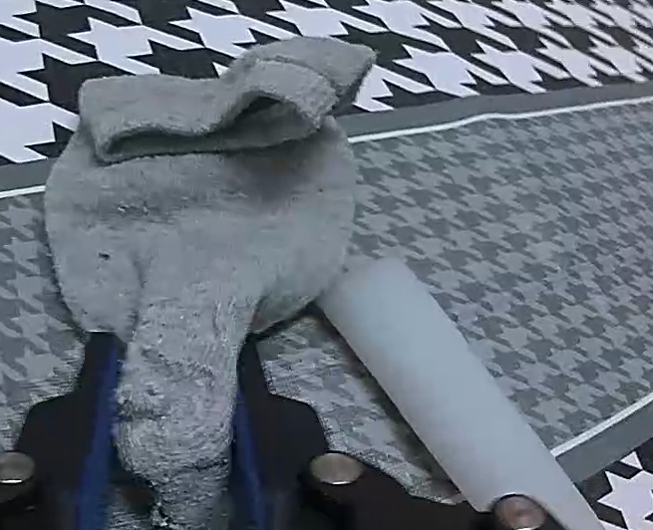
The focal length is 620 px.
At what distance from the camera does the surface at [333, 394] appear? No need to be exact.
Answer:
approximately 5 in
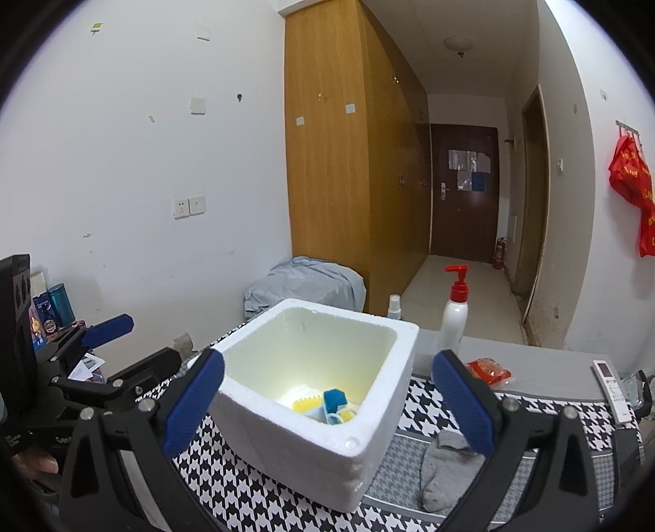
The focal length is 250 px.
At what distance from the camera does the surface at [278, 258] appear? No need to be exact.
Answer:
approximately 66 in
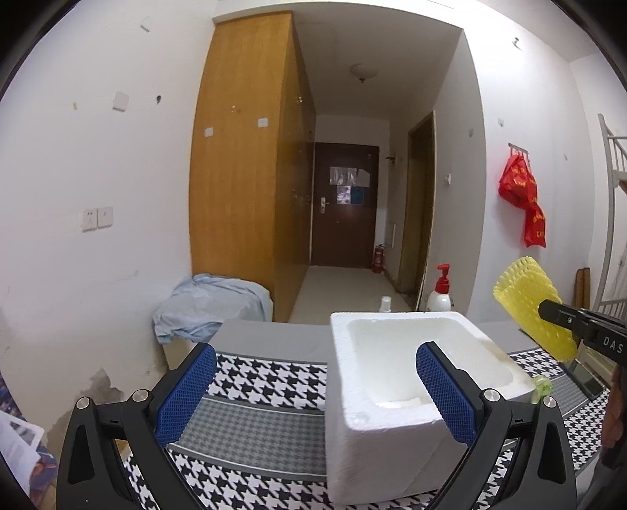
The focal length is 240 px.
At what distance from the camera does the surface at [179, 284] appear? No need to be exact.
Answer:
approximately 53 in
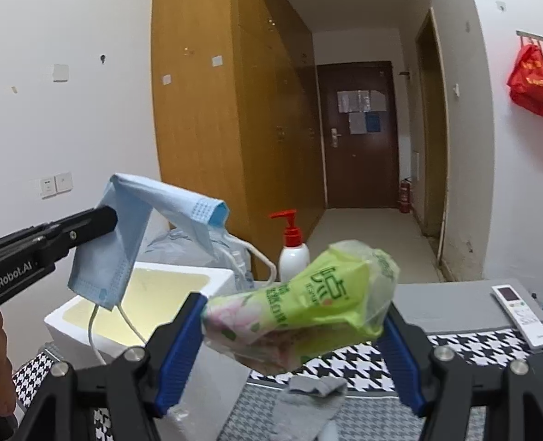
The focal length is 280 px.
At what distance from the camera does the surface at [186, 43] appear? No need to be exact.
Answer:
approximately 54 in
